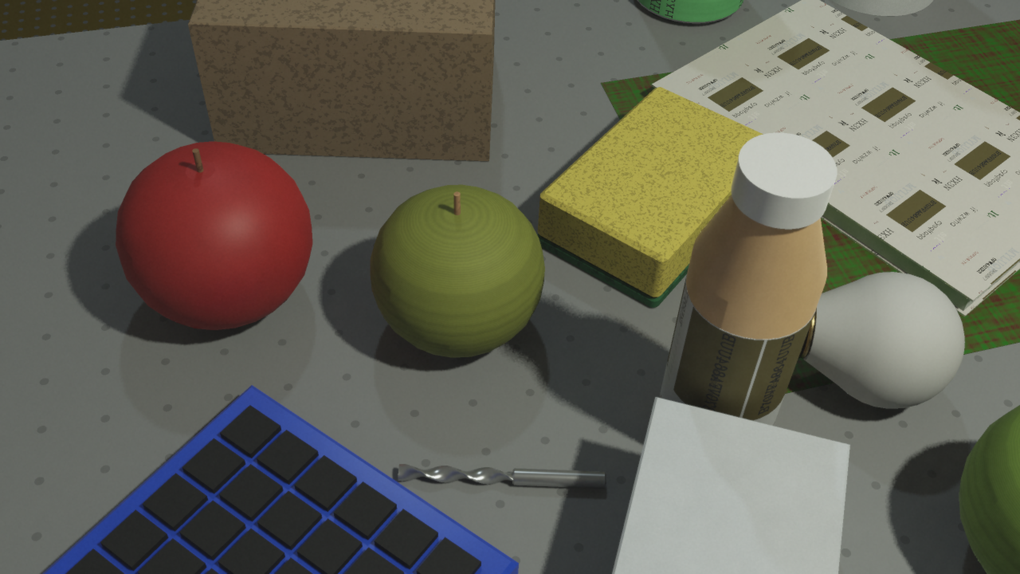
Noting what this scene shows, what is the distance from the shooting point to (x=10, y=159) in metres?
0.533

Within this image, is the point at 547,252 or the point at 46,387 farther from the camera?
the point at 547,252

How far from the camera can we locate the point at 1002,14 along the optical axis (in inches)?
25.28

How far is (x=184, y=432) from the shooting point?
1.411 ft

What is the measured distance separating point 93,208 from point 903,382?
1.202 feet

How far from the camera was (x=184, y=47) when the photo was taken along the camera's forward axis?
59.7 cm

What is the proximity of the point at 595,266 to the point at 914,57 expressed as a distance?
239 mm

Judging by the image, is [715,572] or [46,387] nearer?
[715,572]

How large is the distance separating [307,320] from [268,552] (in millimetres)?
120

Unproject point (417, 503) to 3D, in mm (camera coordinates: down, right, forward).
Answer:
(79, -34, 396)

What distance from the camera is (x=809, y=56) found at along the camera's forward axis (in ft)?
1.935

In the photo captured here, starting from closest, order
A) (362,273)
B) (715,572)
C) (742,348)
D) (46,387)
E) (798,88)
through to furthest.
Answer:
(715,572), (742,348), (46,387), (362,273), (798,88)

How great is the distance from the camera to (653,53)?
60.6 cm

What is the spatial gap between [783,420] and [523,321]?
11.4 cm

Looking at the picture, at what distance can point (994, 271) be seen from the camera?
1.595ft

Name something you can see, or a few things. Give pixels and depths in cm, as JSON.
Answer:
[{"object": "bottle", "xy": [754, 282], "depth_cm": 34.7}, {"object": "sponge", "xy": [644, 194], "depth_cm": 48.2}]

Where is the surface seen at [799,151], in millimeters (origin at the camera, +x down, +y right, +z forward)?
(-42, 90, 338)

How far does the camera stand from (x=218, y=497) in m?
0.395
